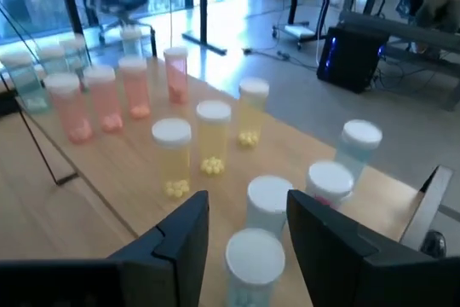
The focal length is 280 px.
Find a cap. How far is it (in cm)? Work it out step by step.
Position in the image: (172, 135)
Edges: (152, 132), (191, 132)
Size in pixels = 191 − 152 = 39 px
Physical size ≈ 2.6 cm
Depth = focal length × physical size ÷ size in pixels = 280 × 2.6 ÷ 39 = 18.7 cm
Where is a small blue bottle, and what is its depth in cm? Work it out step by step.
Position in the image: (361, 133)
Edges: (341, 140), (369, 157)
Size in pixels = √((369 − 341)² + (157 − 140)²) = 33 px
Physical size ≈ 2.3 cm
Depth = focal length × physical size ÷ size in pixels = 280 × 2.3 ÷ 33 = 19.5 cm
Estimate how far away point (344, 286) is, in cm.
6.5
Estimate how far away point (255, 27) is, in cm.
372.7
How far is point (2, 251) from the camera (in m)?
0.329
